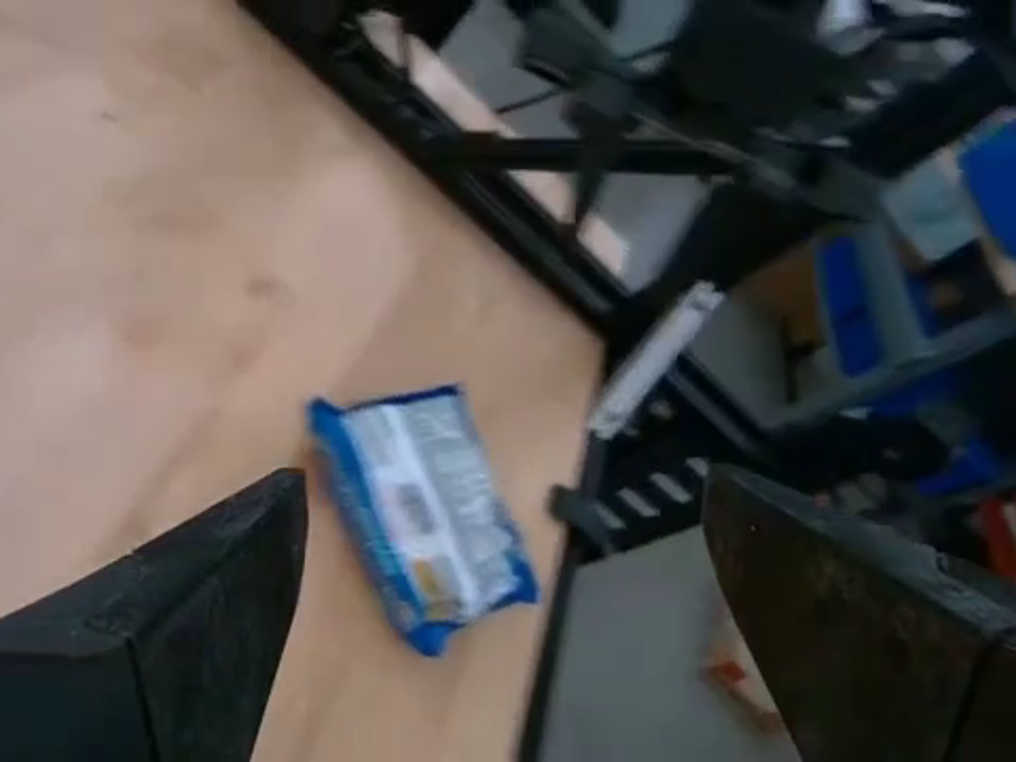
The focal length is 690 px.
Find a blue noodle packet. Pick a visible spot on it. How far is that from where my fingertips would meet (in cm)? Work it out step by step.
Where the fingertips would meet: at (509, 508), depth ≈ 11.0 cm
Blue noodle packet: at (432, 532), depth ≈ 36.1 cm
Ahead = object depth − fingertip depth = 36.1 − 11.0 = 25.1 cm
Right of the fingertips ≈ -1.7 cm
Down from the fingertips ≈ 5.7 cm
Distance = √(ahead² + right² + down²) = √(25.1² + (-1.7)² + 5.7²) = 25.8 cm
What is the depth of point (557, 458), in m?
0.506
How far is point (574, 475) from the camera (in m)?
0.509
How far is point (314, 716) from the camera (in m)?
0.308
